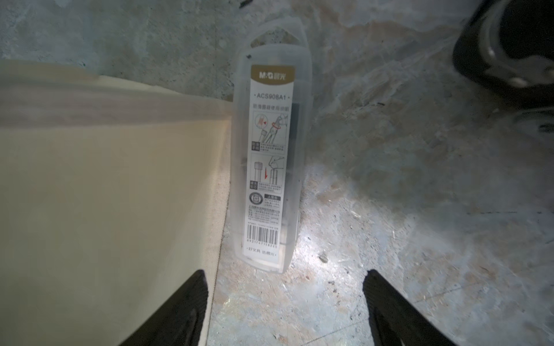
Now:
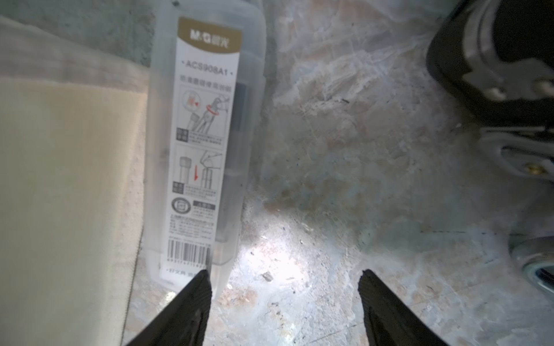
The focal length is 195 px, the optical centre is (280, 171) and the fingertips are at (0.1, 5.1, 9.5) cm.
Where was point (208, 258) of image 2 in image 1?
[276, 239]
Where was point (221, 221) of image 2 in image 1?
[285, 209]
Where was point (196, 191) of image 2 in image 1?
[266, 187]
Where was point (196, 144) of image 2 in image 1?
[265, 152]
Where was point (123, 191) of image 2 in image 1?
[213, 192]
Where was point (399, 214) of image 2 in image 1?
[443, 198]
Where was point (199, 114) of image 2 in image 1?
[266, 130]
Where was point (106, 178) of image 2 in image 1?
[204, 182]
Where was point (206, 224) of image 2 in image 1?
[274, 211]
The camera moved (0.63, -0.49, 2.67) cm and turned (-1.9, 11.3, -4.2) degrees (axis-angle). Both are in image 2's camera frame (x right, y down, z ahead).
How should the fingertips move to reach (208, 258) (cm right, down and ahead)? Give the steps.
Match in image 1: (276, 239)
Lens distortion: small
Without the rotation = (276, 239) rotated by (1.9, -11.3, 4.2) degrees = (232, 232)
Disparity in y = 232 - 258 = -26 px
Pixels from centre = 232 - 171 = 61 px
Depth = (focal length * move down - pixels from centre * move ahead) / disparity = (195 * (-0.49) - 61 * 2.67) / (-26) = (-95.55 - 162.87) / (-26) = -258.42 / (-26) = 9.9 cm
Right of the camera ≈ -3.7 cm
Down from the camera ≈ 4.1 cm
From the fingertips = (right, down, depth) - fingertips = (-3.7, 4.1, 9.9) - (0.1, 5.1, 9.5) = (-3.8, -1.0, 0.4) cm
Between the fingers? maybe
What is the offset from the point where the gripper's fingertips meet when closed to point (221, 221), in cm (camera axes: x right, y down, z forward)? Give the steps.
Match in image 1: (285, 209)
Lens distortion: small
Without the rotation = (285, 209) rotated by (1.9, -11.3, 4.2) degrees = (244, 202)
Disparity in x = 244 - 221 = 23 px
Pixels from centre = 244 - 280 = -36 px
Depth = (focal length * move right - pixels from centre * move ahead) / disparity = (195 * 0.63 - (-36) * 2.67) / 23 = (122.85 - (-96.12)) / 23 = 218.97 / 23 = 9.5 cm
Right of the camera = (x - centre x) * depth / focal length = (221 - 280) * 9.5 / 195 = -2.9 cm
Down from the camera = (y - centre y) * depth / focal length = (221 - 171) * 9.5 / 195 = 2.4 cm
From the fingertips = (right, down, depth) - fingertips = (-2.9, 2.4, 9.5) - (0.1, 5.1, 9.5) = (-3.0, -2.7, 0.0) cm
Between the fingers? no
